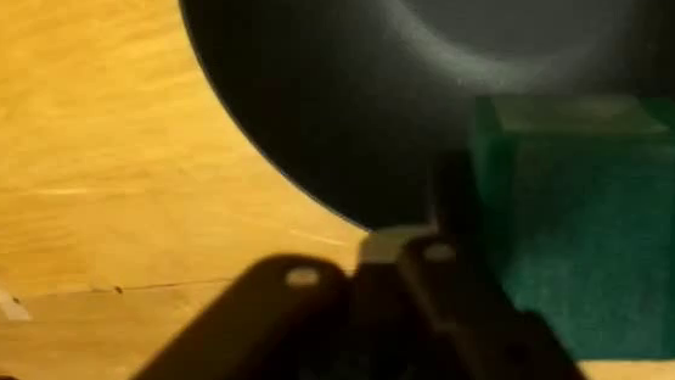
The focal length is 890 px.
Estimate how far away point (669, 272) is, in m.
0.144
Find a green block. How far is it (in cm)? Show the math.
Position in the image: (597, 167)
Opposite edges: (597, 96), (597, 358)
Apparent size = 358 - 96 = 262 px
Physical size ~ 4.5 cm
Distance = focal length * physical size / apparent size = 890 * 4.5 / 262 = 15.3 cm
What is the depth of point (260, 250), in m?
0.441
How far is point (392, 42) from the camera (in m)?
0.310
